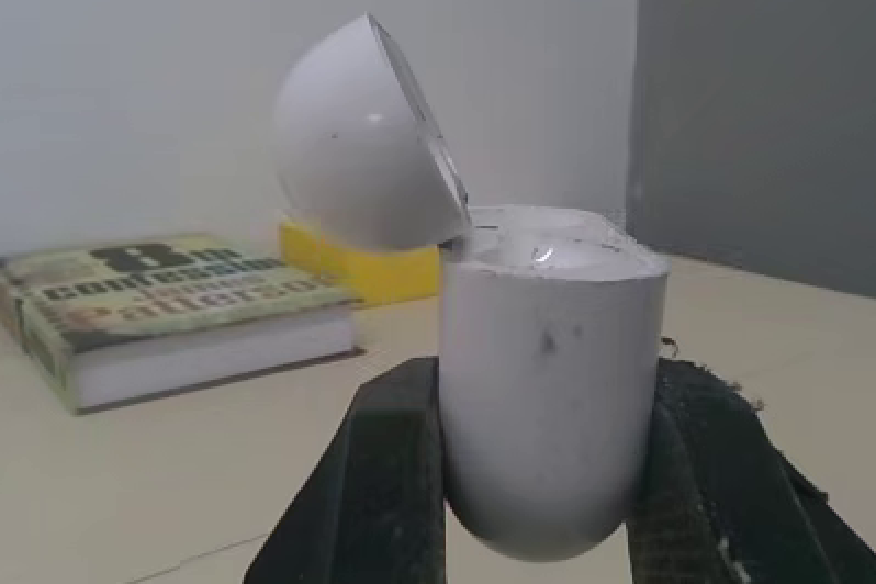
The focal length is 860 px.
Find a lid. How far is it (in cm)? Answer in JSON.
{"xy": [365, 170], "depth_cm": 7.3}
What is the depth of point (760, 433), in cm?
7.6
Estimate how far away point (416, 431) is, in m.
0.077
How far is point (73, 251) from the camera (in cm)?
63.8
